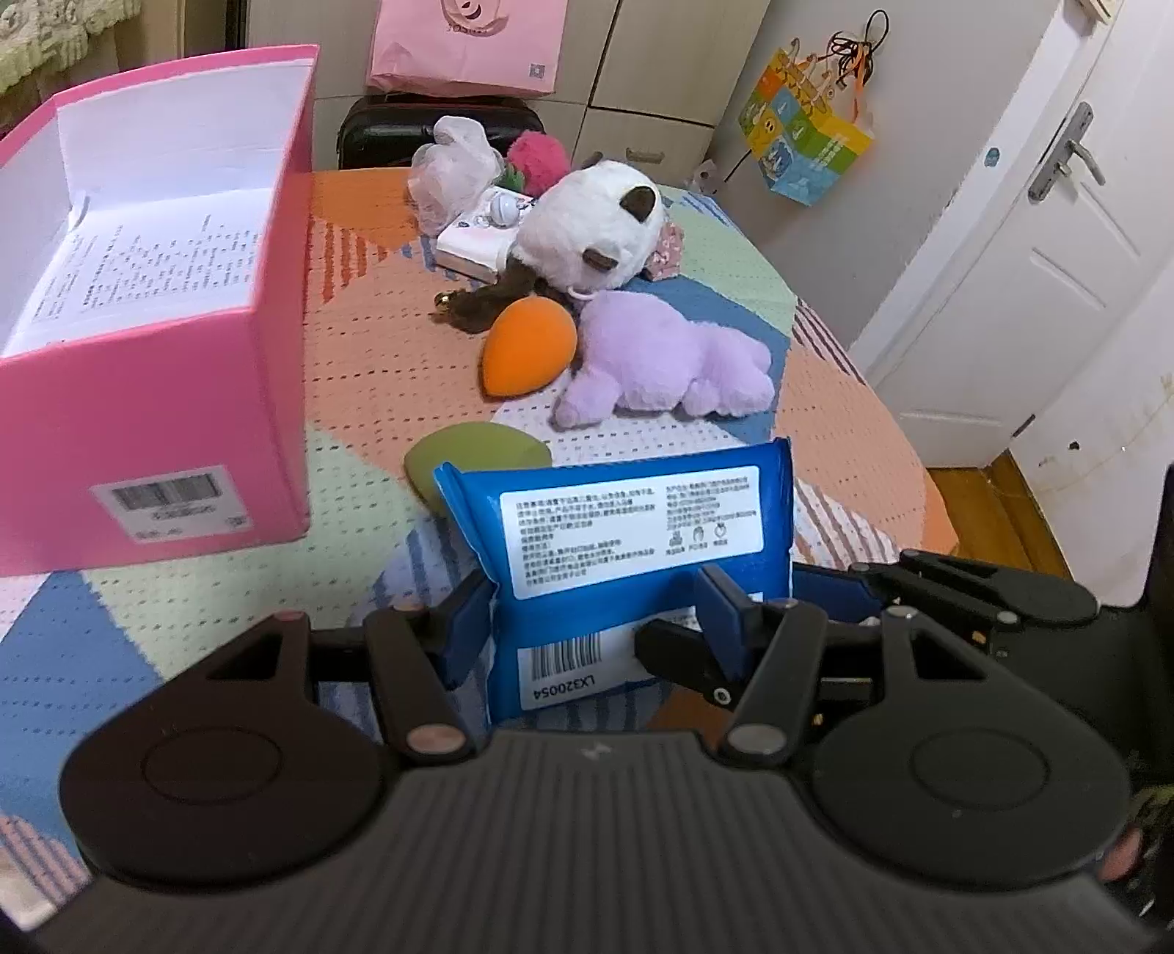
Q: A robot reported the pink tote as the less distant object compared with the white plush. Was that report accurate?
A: no
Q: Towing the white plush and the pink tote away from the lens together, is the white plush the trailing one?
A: yes
